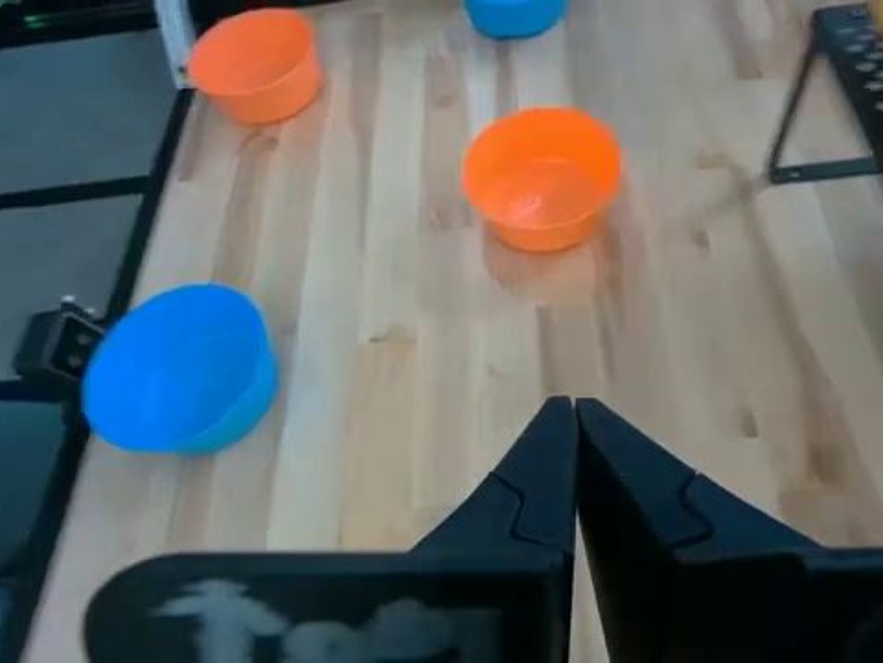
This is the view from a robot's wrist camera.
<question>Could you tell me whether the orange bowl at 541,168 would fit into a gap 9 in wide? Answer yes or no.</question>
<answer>yes</answer>
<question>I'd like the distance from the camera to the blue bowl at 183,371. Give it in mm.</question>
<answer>Roughly 427 mm from the viewpoint.</answer>
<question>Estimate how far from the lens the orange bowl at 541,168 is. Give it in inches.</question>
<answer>19.0 in from the camera.</answer>
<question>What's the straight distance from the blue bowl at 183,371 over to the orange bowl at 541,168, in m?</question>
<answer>Roughly 0.309 m.</answer>
